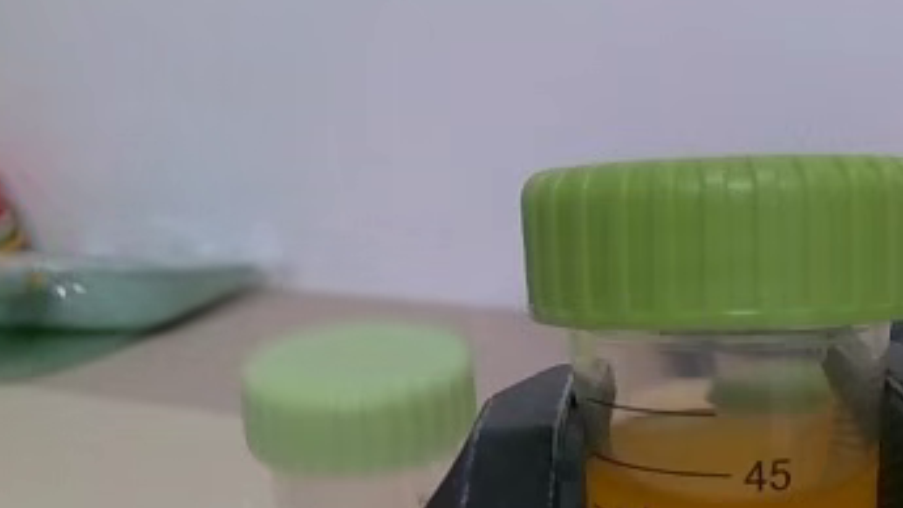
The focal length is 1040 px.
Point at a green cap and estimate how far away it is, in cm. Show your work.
Position in the image: (726, 242)
Edge pixels: (729, 159), (732, 329)
Apparent size = sqrt((732 - 729)^2 + (329 - 159)^2) = 170 px
Real size ≈ 1.2 cm
Distance from the camera = focal length * real size / apparent size = 1040 * 1.2 / 170 = 7.3 cm
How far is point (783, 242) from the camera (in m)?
0.074
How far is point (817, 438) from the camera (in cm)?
8.0
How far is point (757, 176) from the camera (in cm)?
7.4
